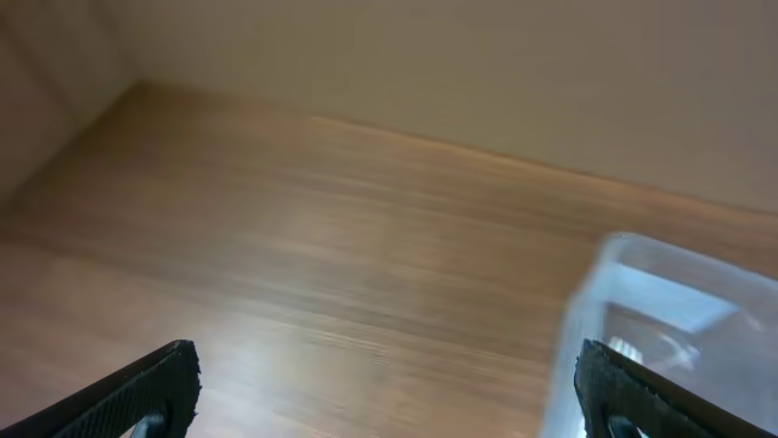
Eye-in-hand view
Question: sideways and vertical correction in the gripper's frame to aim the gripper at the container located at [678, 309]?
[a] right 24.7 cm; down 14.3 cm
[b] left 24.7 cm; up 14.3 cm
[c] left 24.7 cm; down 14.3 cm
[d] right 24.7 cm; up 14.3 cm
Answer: a

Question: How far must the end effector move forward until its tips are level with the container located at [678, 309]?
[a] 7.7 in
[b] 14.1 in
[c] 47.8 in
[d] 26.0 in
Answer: a

